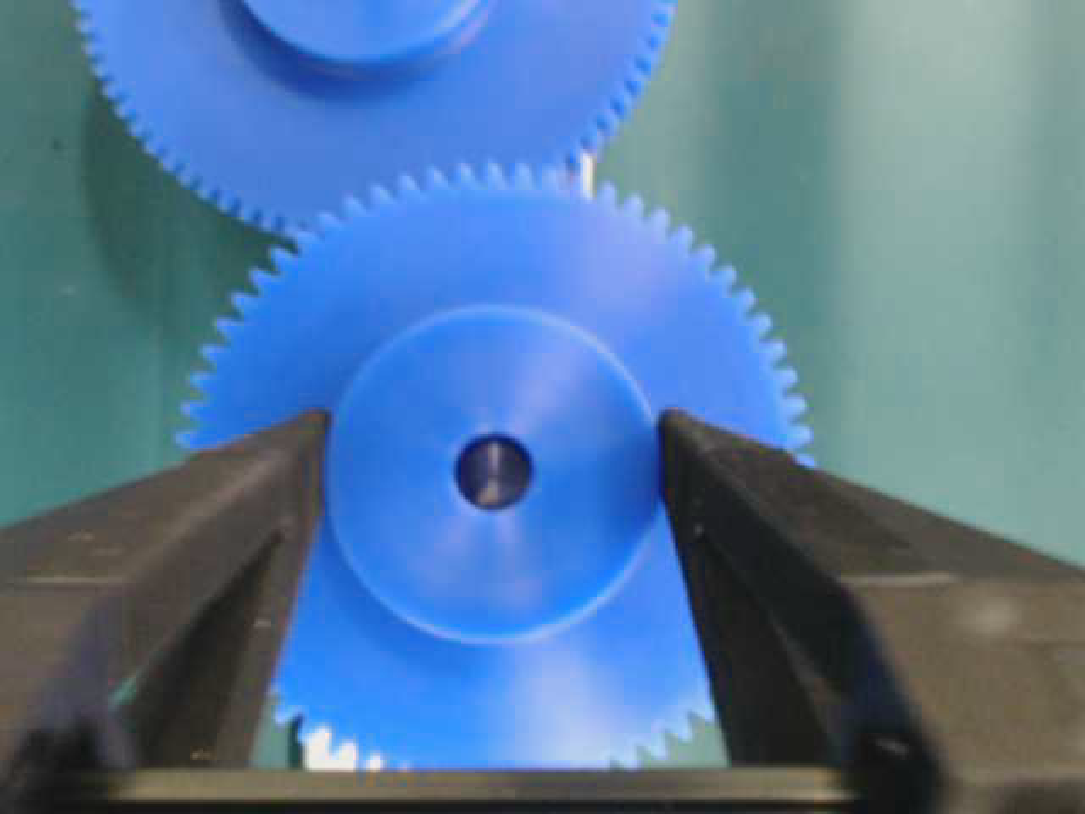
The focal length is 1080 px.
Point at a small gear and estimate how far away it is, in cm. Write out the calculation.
Pixel: (494, 560)
Endpoints: (412, 181), (611, 758)
Apparent size = √((611 - 412)² + (758 - 181)²) = 610 px
Physical size ≈ 9.4 cm
Distance = focal length · physical size / apparent size = 1080 · 9.4 / 610 = 16.6 cm
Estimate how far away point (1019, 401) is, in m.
0.24
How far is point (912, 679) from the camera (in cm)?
7.5
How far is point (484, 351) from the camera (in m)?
0.16
